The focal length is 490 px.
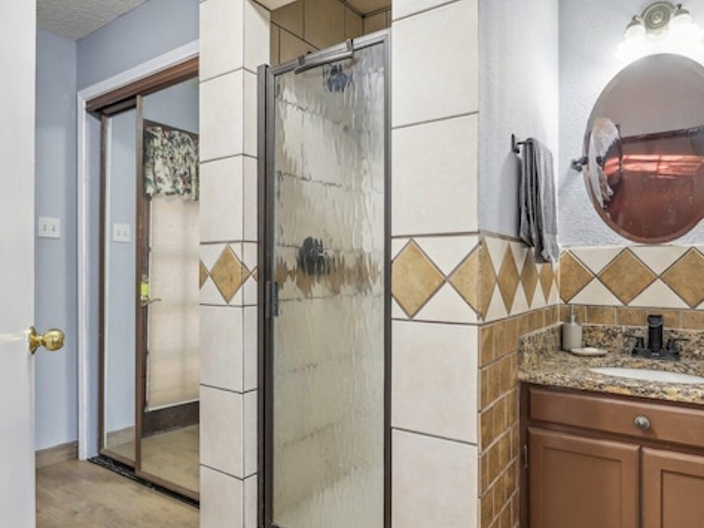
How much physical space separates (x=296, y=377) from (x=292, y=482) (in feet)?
1.30

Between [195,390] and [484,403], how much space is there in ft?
7.99

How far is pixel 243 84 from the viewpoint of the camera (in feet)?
6.09

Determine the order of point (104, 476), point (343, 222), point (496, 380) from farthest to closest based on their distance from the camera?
point (104, 476) → point (343, 222) → point (496, 380)

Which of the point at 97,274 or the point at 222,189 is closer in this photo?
the point at 222,189

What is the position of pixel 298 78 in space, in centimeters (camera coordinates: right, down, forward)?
(-19, -69, 182)

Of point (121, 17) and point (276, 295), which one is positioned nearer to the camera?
point (276, 295)

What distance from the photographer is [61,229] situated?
301 centimetres

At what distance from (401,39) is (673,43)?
120 centimetres

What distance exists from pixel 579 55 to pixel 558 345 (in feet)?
4.09

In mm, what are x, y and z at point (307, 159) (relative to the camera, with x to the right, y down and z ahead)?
(-160, -380, 1795)

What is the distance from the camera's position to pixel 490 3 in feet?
4.60

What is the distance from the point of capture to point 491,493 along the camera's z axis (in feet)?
4.60

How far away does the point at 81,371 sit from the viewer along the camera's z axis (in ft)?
9.95

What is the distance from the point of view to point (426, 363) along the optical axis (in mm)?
1422

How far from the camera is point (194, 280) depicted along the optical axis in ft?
10.7

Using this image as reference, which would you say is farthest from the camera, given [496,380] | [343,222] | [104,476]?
[104,476]

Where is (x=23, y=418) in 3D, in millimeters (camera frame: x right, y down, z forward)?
(-690, 326, 1063)

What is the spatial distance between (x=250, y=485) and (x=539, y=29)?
2.06m

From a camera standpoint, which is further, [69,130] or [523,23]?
[69,130]

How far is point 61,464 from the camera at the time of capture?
2.95 metres

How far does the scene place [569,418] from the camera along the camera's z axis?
5.07 ft

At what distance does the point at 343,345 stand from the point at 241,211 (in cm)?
63
